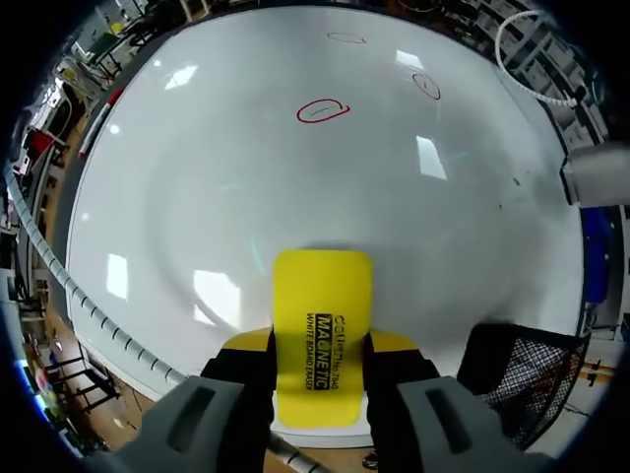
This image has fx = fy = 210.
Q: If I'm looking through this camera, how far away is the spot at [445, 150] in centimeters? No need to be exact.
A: ~14 centimeters
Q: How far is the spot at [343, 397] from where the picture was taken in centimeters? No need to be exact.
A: ~8 centimeters
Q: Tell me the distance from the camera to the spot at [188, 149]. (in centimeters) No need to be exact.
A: ~14 centimeters
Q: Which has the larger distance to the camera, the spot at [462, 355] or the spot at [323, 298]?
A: the spot at [462, 355]
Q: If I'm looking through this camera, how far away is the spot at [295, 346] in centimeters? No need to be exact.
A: ~9 centimeters
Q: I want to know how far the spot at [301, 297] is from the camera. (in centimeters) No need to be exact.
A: ~9 centimeters
